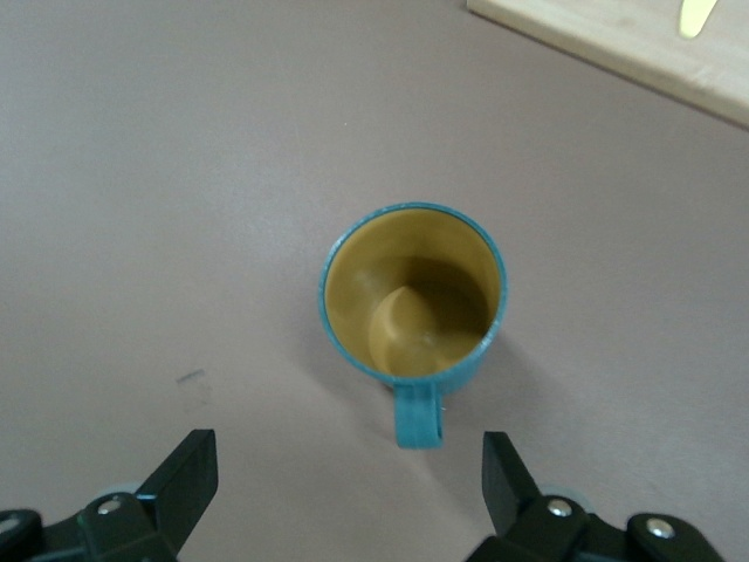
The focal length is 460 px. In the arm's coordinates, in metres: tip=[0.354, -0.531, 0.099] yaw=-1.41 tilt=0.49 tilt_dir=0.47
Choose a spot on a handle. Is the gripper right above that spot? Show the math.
Handle: at (417, 403)
Going straight down, the gripper lands at: (392, 459)
Error right in the picture ≈ 0.023 m
Error up in the picture ≈ 0.022 m
Picture right, in the arm's axes = (cos(yaw), sin(yaw)) = (cos(-1.41), sin(-1.41)) = (0.160, -0.987)
Picture up, in the arm's axes = (-sin(yaw), cos(yaw)) = (0.987, 0.160)
Move = error right * picture right + error up * picture up = 0.023 * (0.160, -0.987) + 0.022 * (0.987, 0.160) = (0.025, -0.019) m
New position = tip + move = (0.354, -0.531) + (0.025, -0.019) = (0.379, -0.550) m
Distance to move = sqrt(0.025^2 + (-0.019)^2) = 0.031 m
Lined up (within 0.02 m)? 0.031 >= 0.02, so no
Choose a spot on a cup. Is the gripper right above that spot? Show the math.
Cup: at (412, 292)
Going straight down, the gripper lands at: (392, 459)
Error right in the picture ≈ 0.017 m
Error up in the picture ≈ 0.103 m
Picture right, in the arm's axes = (cos(yaw), sin(yaw)) = (cos(-1.41), sin(-1.41)) = (0.160, -0.987)
Picture up, in the arm's axes = (-sin(yaw), cos(yaw)) = (0.987, 0.160)
Move = error right * picture right + error up * picture up = 0.017 * (0.160, -0.987) + 0.103 * (0.987, 0.160) = (0.104, 0.000) m
New position = tip + move = (0.354, -0.531) + (0.104, 0.000) = (0.458, -0.531) m
Distance to move = sqrt(0.104^2 + 0.000^2) = 0.104 m
Lined up (within 0.02 m)? 0.104 >= 0.02, so no
